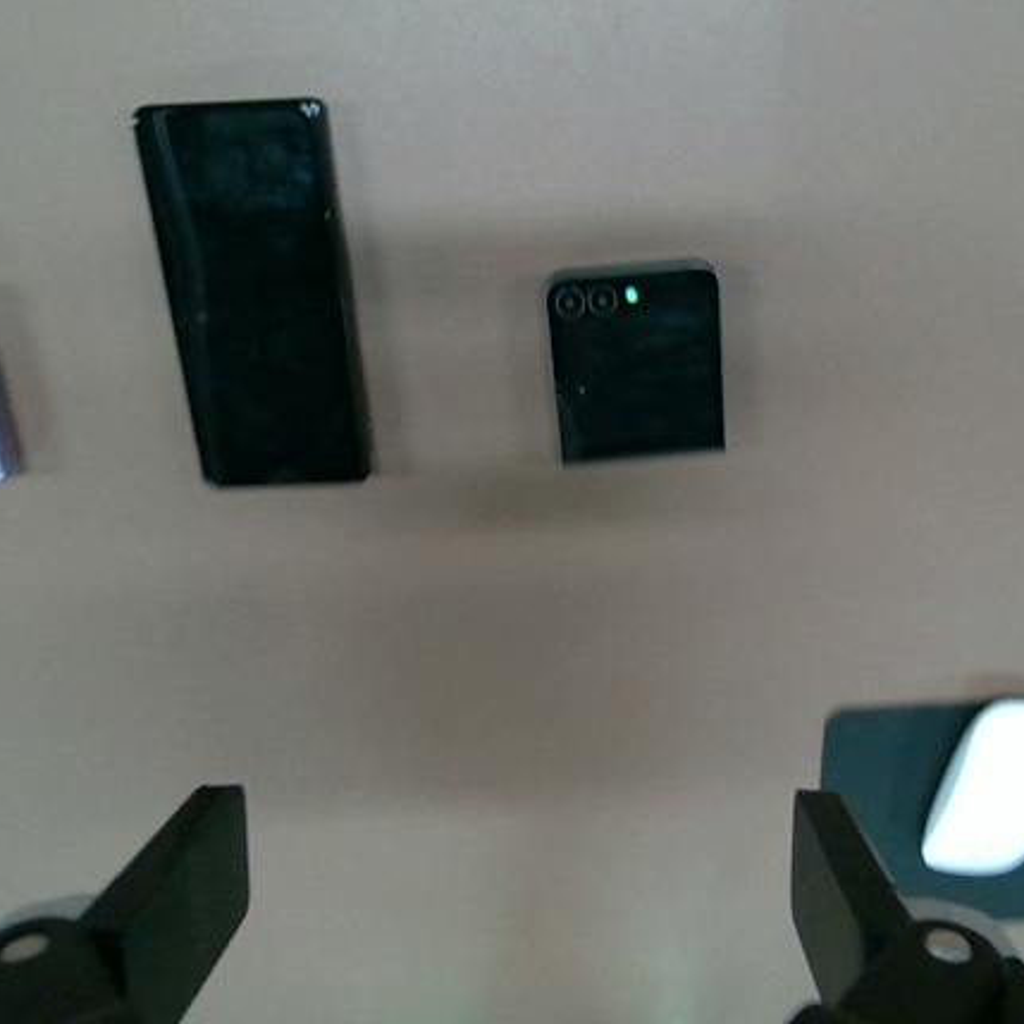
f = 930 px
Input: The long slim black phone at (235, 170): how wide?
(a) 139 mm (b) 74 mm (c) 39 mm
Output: b
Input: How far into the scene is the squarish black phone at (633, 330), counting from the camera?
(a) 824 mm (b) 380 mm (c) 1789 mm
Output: b
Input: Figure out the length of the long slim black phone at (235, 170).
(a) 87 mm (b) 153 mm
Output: b
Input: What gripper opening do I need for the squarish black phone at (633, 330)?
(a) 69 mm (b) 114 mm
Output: a
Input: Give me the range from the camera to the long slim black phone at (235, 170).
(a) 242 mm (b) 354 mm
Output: b
